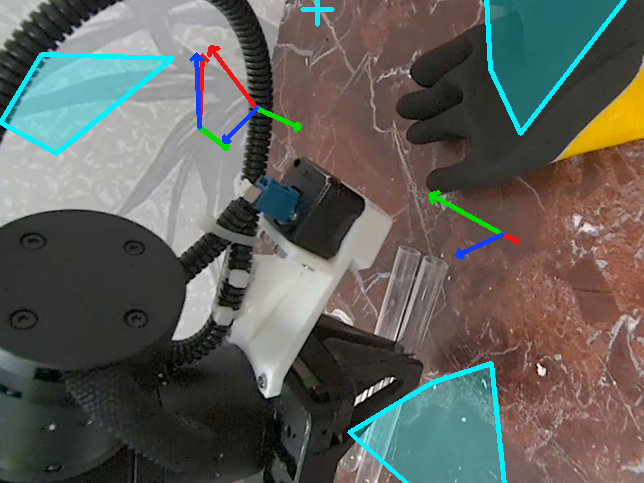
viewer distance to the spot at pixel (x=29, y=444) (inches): 8
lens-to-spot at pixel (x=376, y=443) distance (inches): 16
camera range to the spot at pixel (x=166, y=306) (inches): 8
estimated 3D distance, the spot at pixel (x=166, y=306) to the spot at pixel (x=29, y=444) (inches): 2
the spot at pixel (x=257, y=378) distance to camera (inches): 11
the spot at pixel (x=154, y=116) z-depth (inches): 28
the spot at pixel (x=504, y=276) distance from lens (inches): 12
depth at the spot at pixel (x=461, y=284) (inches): 13
